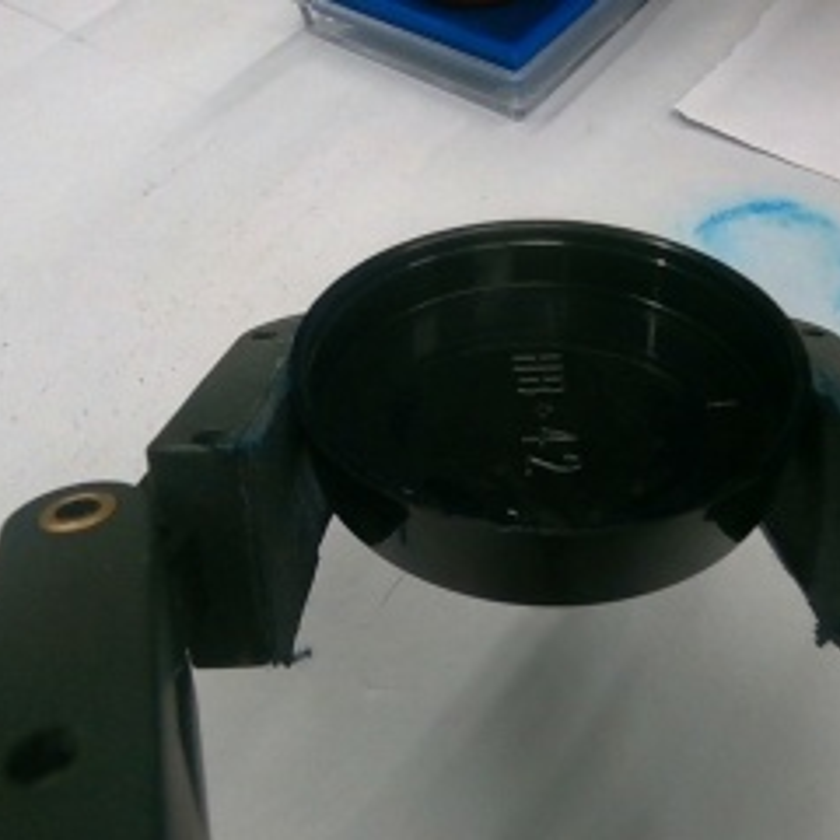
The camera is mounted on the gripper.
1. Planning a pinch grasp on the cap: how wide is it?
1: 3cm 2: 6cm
2
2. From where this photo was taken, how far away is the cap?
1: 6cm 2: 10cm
2
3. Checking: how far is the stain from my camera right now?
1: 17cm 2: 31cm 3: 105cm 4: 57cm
1
